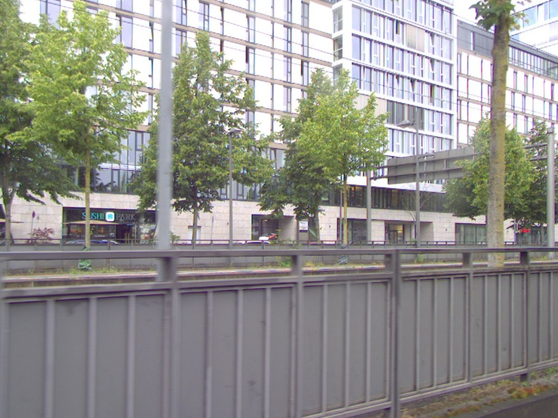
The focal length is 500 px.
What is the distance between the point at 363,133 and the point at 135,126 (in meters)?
8.74

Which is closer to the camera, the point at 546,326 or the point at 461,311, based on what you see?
the point at 461,311

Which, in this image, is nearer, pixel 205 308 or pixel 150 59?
pixel 150 59

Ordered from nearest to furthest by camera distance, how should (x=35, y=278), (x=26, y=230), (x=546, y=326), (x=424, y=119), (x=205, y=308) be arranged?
(x=546, y=326), (x=205, y=308), (x=35, y=278), (x=26, y=230), (x=424, y=119)

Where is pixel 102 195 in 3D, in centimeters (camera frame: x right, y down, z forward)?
(-1398, -106, 3865)

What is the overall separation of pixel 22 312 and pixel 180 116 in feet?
72.9

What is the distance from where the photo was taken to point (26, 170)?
2258 cm

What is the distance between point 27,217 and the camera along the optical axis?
34.9m

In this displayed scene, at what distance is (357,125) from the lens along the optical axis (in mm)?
18997

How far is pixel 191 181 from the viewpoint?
88.4ft

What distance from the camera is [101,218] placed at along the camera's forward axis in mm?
36585

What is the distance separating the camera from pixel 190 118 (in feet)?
86.6

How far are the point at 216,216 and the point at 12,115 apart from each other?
84.1ft

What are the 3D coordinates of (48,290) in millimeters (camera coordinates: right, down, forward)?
(-4993, 1703, 10362)

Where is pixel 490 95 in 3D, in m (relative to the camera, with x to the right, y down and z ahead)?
(1.82, -0.95, 4.75)

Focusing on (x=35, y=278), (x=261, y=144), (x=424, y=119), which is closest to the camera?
(x=35, y=278)

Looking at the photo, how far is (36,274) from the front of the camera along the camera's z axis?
11.0 metres

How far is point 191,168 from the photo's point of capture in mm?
26591

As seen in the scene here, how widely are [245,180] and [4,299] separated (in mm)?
19510

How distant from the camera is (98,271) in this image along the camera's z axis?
11959 mm

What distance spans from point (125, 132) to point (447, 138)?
5616 centimetres

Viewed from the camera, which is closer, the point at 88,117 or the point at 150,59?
the point at 150,59

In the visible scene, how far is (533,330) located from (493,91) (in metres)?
1.99
